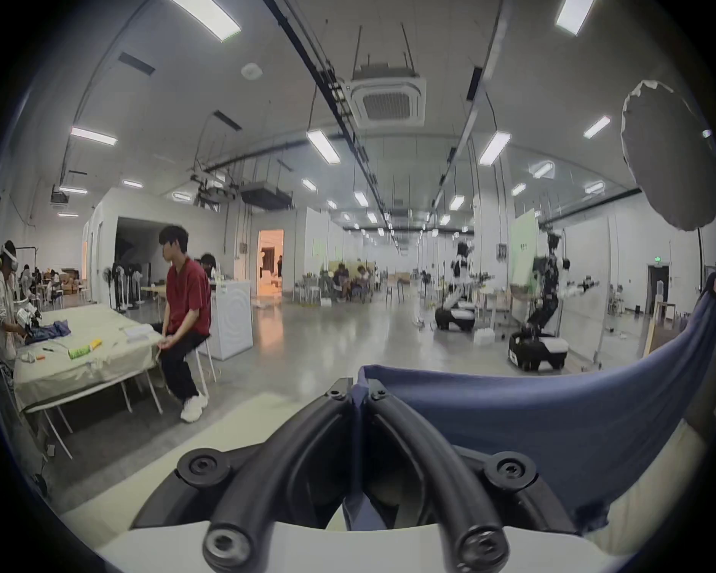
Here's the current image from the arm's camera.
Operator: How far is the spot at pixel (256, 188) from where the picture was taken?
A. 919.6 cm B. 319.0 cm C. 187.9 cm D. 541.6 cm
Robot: D.
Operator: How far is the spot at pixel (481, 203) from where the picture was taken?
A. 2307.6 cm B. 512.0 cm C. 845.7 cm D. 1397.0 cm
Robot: B.
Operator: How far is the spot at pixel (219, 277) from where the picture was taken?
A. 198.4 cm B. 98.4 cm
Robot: A.
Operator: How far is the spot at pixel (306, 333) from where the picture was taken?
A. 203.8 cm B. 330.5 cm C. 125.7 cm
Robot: B.
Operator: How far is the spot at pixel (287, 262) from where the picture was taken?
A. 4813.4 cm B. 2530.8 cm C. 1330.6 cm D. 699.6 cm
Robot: D.
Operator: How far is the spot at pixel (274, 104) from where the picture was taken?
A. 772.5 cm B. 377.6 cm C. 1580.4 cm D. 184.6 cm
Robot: B.
